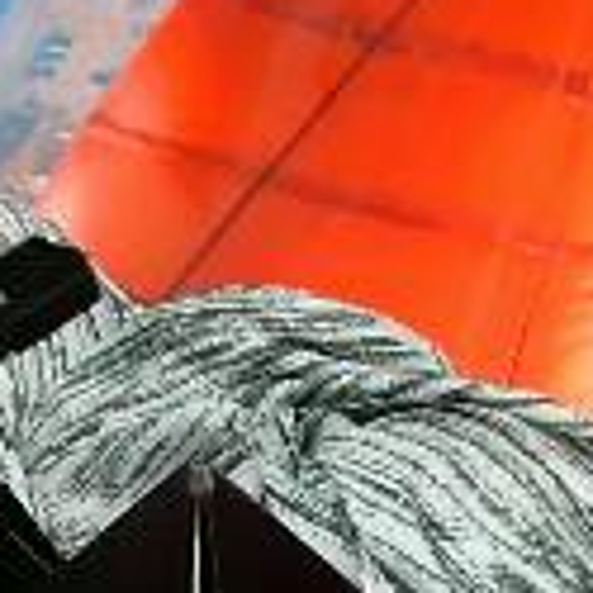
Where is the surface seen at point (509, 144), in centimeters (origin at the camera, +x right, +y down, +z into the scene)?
(12.0, -8.5, 63.9)

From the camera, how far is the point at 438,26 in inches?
27.26

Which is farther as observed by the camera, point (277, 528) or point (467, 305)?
point (467, 305)

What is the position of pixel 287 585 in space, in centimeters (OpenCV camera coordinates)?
(-0.1, 3.0, 11.1)

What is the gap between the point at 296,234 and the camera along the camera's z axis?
2.158ft

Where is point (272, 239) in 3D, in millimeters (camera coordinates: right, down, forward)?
(-15, -34, 661)

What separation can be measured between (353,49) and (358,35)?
1.1 centimetres

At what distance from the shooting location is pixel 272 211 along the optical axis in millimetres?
671

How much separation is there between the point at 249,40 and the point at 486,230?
22.5cm

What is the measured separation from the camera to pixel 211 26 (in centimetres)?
75.5

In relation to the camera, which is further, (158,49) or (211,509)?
(158,49)

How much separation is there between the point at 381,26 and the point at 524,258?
0.196m

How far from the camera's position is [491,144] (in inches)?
25.31

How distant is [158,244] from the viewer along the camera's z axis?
2.244 feet

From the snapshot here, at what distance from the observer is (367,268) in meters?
0.631

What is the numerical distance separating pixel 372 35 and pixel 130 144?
0.171 m

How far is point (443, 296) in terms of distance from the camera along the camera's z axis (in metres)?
0.608

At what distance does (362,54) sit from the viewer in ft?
2.304

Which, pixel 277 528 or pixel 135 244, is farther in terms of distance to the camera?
pixel 135 244

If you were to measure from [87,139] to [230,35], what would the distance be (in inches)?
4.67

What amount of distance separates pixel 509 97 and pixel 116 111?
0.864 ft
